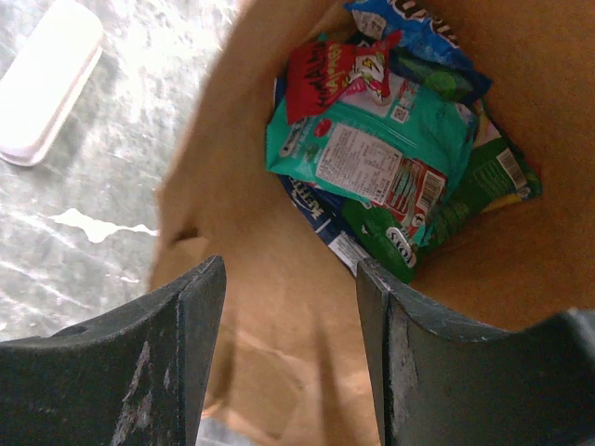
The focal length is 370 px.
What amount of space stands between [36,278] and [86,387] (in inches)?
8.53

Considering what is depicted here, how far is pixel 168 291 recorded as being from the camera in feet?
0.340

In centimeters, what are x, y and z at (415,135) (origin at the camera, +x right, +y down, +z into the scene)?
(9.4, -7.2, 30.9)

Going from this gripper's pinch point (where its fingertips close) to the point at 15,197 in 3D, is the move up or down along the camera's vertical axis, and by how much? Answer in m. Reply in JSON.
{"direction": "up", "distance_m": 0.031}

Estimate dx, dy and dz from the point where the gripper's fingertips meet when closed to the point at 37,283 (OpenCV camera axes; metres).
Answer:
(-0.163, 0.023, 0.076)

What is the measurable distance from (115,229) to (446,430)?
0.248m

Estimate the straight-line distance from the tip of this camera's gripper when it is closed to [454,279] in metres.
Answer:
0.203

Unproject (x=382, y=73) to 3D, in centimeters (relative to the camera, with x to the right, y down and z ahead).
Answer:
(6.4, -12.0, 29.8)

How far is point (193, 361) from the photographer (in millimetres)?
106

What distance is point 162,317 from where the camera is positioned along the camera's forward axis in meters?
0.086

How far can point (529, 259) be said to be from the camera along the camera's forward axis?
0.915 feet

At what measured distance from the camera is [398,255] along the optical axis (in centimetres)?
31.3

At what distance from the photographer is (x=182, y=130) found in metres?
0.290

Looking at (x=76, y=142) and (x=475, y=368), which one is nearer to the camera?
(x=475, y=368)

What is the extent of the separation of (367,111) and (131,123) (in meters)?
0.185

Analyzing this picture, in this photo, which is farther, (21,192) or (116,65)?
(116,65)

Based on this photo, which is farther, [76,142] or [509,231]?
[509,231]

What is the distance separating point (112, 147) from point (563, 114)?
0.323 metres

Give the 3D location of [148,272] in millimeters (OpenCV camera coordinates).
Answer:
(-112, 37, 260)

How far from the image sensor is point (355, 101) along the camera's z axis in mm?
300

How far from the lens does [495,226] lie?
12.41 inches

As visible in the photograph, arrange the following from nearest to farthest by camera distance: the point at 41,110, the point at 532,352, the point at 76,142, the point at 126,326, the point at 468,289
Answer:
the point at 532,352 < the point at 126,326 < the point at 41,110 < the point at 76,142 < the point at 468,289

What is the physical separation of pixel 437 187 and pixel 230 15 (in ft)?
0.795

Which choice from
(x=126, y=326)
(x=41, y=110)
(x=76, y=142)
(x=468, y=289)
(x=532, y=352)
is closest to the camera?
(x=532, y=352)

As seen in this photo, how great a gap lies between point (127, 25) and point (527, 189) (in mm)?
351

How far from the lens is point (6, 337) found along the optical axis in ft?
0.701

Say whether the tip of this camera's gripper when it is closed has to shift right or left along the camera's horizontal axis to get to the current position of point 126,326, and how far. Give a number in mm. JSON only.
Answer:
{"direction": "left", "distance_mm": 34}
